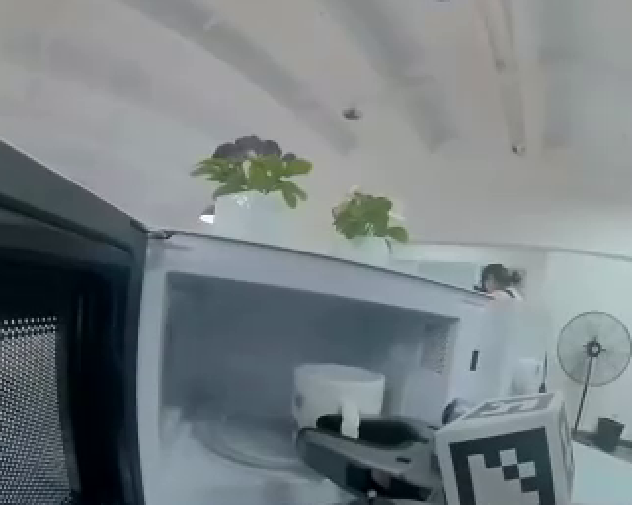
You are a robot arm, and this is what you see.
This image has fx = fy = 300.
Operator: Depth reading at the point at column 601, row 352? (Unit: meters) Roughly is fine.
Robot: The point at column 601, row 352 lies at roughly 2.2 m from the camera.
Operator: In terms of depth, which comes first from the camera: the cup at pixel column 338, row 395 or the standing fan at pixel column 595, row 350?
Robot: For the cup at pixel column 338, row 395 versus the standing fan at pixel column 595, row 350, closer to the camera is the cup.
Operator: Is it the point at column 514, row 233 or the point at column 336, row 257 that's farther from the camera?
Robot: As for the point at column 514, row 233 and the point at column 336, row 257, the farther away is the point at column 514, row 233.
